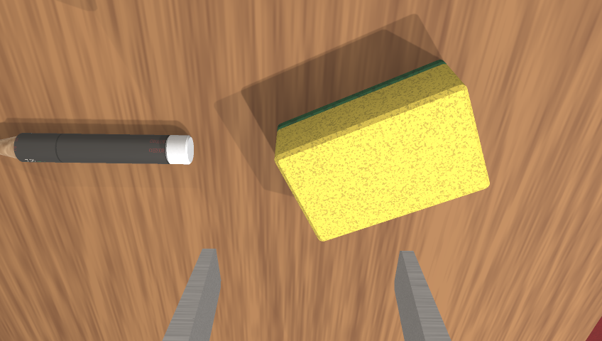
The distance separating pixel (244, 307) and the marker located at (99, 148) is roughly 170 millimetres.
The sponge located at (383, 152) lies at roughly 210 millimetres from the camera.
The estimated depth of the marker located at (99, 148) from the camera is 235 millimetres.
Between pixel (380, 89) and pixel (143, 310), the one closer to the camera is pixel (380, 89).
